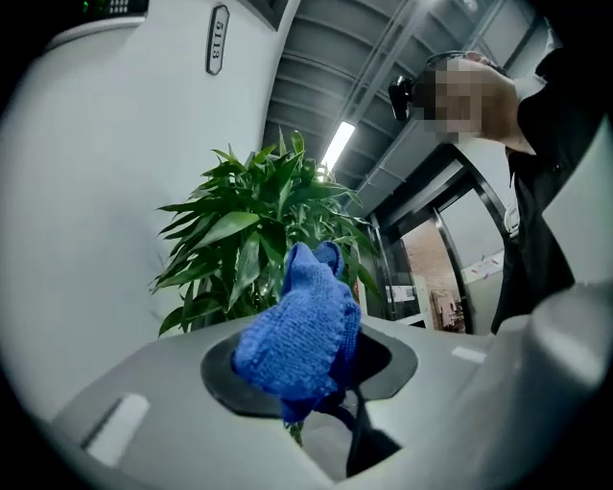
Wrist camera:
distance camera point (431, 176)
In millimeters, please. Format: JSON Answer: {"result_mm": 1957}
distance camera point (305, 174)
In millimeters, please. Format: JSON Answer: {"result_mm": 382}
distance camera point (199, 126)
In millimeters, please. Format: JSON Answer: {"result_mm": 354}
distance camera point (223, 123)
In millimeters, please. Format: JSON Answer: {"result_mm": 527}
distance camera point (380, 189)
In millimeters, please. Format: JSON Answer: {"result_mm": 2187}
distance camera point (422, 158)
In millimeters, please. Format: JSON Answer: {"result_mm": 1586}
